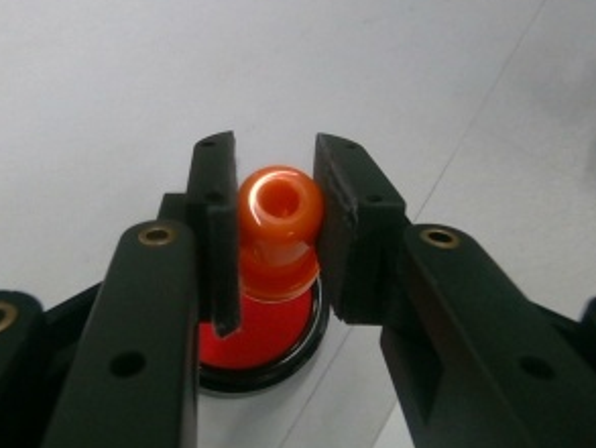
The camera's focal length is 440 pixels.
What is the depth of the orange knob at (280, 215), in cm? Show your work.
Real size ≈ 3.1 cm
Edge pixels: (280, 168), (280, 300)
Size in pixels = 300 - 168 = 132 px
Depth = focal length · real size / size in pixels = 440 · 3.1 / 132 = 10.3 cm
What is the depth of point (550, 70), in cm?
27.0
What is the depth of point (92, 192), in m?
0.183
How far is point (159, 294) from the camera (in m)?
0.062
